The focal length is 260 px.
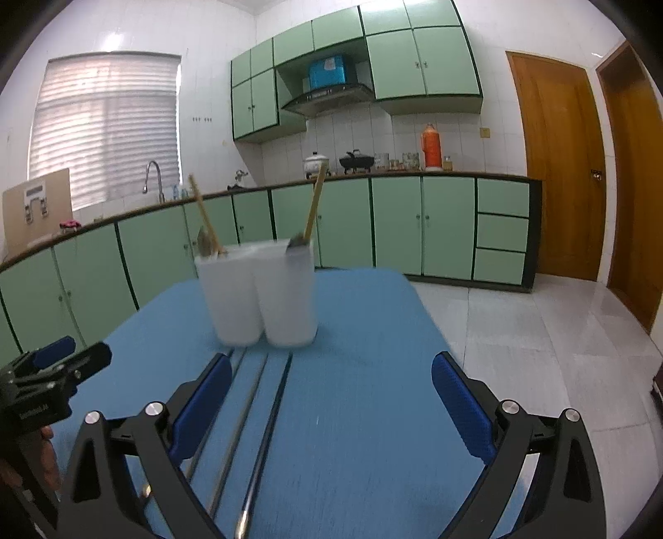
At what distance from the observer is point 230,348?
31.7 centimetres

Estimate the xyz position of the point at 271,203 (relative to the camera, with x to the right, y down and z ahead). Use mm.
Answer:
(-544, -716, 2187)

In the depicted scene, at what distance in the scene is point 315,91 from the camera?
65.23 inches

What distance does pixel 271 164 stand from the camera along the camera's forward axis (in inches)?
105.82

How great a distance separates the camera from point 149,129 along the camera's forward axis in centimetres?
144.0

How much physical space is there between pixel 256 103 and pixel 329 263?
5.788ft

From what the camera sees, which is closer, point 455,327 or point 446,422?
point 446,422

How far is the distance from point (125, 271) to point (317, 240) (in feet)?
4.88

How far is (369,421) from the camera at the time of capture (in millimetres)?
197

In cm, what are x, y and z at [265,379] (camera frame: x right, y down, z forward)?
(-7.2, 10.6, 26.0)

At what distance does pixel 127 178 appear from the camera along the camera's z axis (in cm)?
139.1

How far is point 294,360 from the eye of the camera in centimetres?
28.9

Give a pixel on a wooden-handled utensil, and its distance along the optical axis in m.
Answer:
[313, 207], 0.260 m

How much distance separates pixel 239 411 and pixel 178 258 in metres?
1.55

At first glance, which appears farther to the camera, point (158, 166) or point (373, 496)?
point (158, 166)

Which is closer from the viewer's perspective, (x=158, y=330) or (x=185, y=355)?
(x=185, y=355)

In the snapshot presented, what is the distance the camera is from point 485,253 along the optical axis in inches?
57.98

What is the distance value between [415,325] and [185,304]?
44.0 centimetres
